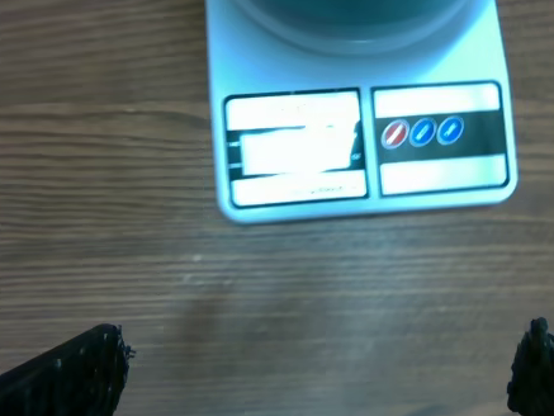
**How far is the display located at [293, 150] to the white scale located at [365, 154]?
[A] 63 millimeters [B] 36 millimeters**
B

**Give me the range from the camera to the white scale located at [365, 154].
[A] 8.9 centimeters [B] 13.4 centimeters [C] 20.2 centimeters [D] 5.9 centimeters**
C

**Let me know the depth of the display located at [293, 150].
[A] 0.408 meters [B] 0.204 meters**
B

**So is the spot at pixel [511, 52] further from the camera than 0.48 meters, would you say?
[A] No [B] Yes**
A

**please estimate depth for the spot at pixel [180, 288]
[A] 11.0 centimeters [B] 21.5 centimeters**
B

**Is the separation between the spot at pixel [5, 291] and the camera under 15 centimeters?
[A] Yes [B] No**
B

